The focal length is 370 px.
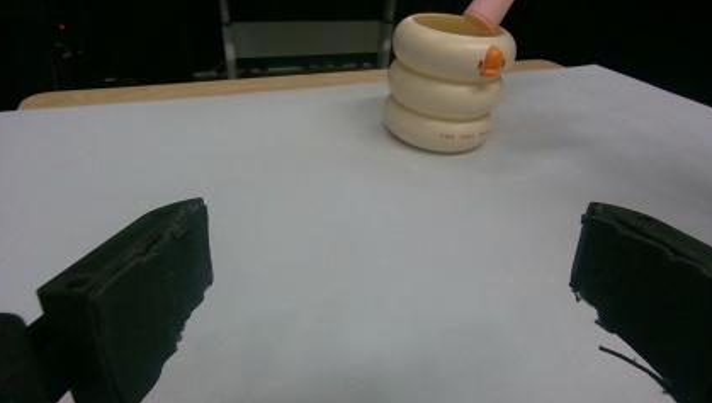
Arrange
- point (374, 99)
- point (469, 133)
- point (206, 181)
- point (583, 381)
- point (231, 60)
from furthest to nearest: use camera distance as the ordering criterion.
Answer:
1. point (231, 60)
2. point (374, 99)
3. point (469, 133)
4. point (206, 181)
5. point (583, 381)

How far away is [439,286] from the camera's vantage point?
211mm

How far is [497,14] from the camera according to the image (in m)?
0.294

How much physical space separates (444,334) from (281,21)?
67.70 inches

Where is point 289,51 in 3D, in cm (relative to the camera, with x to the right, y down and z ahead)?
(-30.9, -69.8, 172.0)

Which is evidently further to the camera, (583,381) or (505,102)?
(505,102)

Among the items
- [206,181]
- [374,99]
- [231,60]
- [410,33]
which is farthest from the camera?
[231,60]

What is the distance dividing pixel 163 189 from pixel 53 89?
121.4 cm

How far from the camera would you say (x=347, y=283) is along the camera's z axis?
207 millimetres

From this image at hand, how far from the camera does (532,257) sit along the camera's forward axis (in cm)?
23.6

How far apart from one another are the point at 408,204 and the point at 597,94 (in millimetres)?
395

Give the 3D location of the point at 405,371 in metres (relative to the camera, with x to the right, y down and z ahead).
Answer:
(0.023, 0.078, 0.169)

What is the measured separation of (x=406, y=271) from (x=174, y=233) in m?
0.164

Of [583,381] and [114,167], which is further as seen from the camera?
[114,167]

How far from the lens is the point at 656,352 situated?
6.9 cm

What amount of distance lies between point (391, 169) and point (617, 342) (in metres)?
0.186

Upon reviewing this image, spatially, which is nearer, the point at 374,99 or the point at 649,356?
the point at 649,356

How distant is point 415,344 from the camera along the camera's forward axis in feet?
0.593

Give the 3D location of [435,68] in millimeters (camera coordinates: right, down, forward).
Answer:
(62, -103, 286)

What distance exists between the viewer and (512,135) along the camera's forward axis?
37.5cm

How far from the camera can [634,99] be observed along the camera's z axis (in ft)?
1.610

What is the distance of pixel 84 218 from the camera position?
0.230 m

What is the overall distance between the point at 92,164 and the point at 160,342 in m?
0.270
